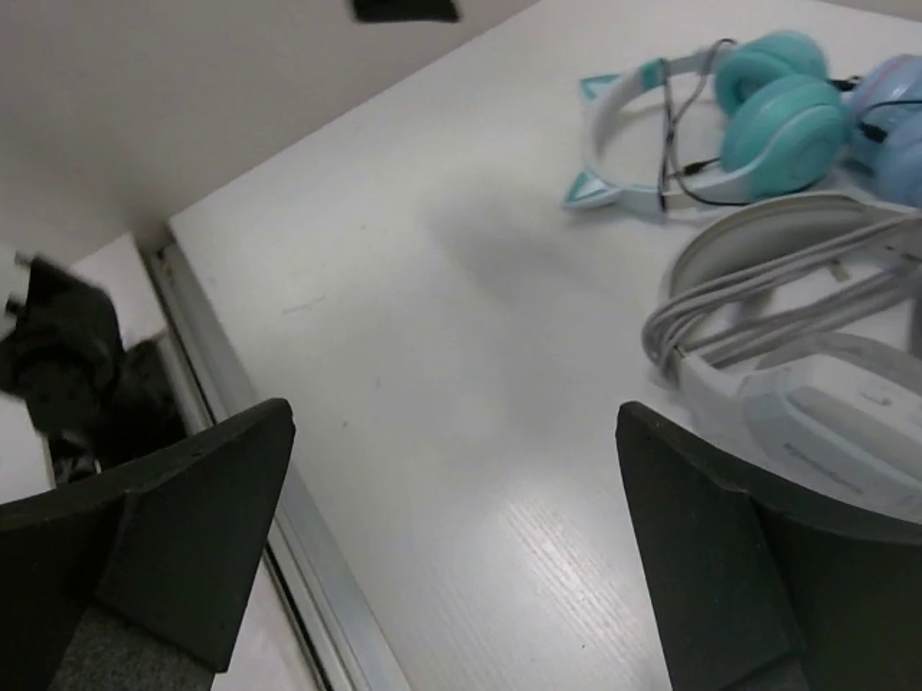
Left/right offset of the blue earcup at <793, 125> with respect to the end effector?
Right by 22.7 cm
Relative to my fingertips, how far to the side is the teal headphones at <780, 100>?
Right by 22.2 cm
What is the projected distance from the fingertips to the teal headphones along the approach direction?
Roughly 30.8 cm
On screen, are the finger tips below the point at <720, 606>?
No
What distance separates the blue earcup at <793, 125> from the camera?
Roughly 39.1 cm
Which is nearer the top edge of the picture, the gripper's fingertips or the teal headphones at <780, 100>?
The teal headphones at <780, 100>
